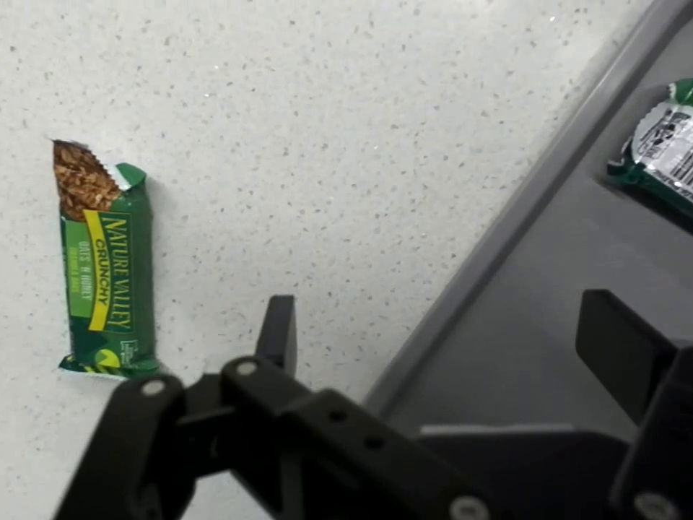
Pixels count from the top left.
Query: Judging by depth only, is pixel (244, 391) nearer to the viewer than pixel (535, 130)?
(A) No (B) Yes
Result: (B)
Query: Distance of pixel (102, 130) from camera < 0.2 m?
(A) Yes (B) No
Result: (B)
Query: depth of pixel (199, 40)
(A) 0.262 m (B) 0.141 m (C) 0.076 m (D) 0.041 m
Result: (A)
